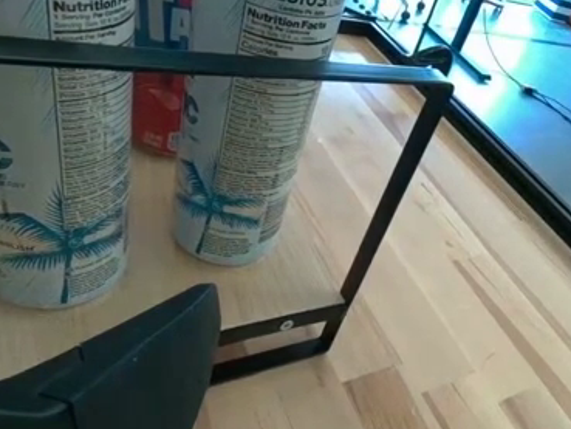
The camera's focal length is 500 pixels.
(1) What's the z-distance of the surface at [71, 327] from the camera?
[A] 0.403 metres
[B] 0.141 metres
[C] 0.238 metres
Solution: [C]
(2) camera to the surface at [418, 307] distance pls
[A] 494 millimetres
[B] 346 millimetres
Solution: [B]
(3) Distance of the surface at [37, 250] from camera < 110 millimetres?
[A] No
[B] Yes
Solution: [A]
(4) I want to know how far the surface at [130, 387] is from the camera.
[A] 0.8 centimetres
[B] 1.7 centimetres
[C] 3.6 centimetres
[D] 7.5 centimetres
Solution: [D]
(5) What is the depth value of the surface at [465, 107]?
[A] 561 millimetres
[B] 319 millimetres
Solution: [A]
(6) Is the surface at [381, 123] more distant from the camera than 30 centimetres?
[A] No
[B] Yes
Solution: [B]
